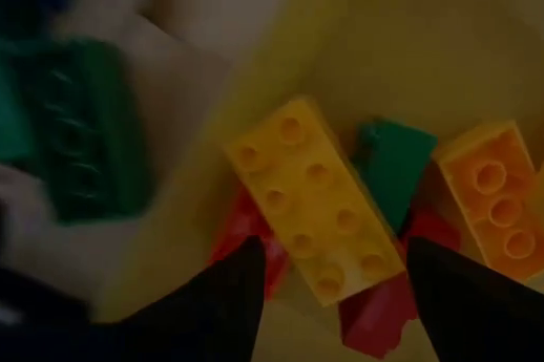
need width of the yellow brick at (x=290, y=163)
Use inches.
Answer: around 1.2in
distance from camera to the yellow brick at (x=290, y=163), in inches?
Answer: around 4.2in
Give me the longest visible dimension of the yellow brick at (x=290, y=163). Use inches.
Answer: around 2.5in
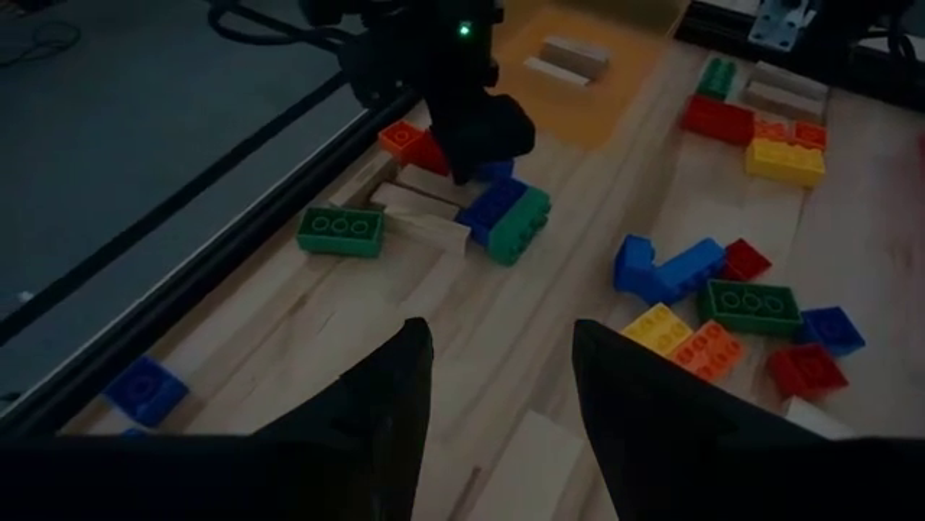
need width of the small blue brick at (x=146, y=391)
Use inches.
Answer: around 1.5in
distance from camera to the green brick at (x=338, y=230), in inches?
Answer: around 15.1in
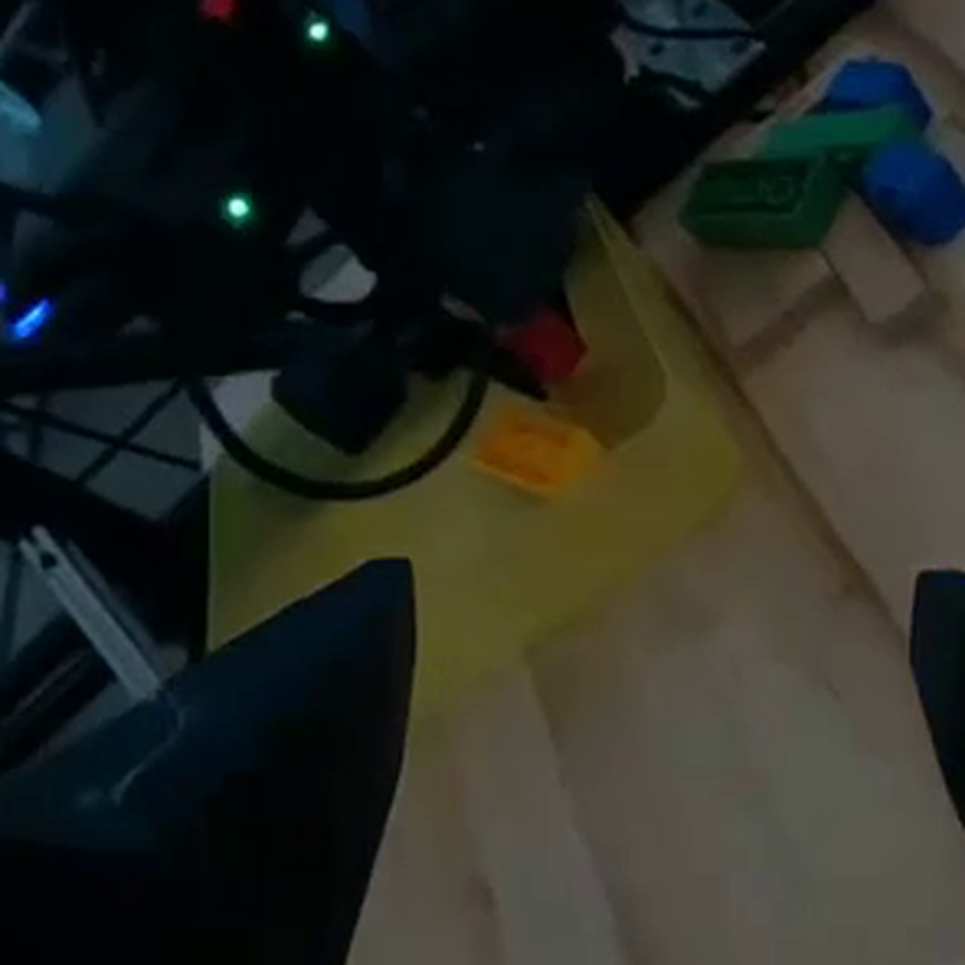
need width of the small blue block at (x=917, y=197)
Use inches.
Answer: around 1.8in
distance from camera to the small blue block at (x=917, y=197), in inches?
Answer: around 15.9in
